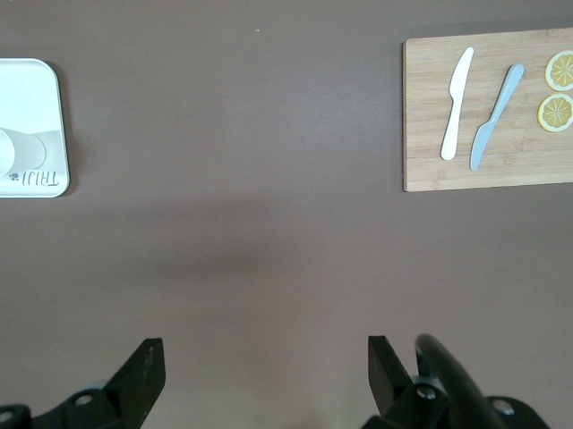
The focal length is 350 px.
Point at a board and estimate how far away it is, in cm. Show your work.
Location: (524, 154)
Edge pixels: (486, 34), (489, 186)
Size in the image = √((489 − 486)² + (186 − 34)²) = 152 px
Actual size ≈ 23.8 cm
Distance = focal length × actual size / size in the image = 350 × 23.8 / 152 = 54.8 cm
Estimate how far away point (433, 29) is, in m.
0.542
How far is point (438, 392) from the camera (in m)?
0.102
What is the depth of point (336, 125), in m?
0.568
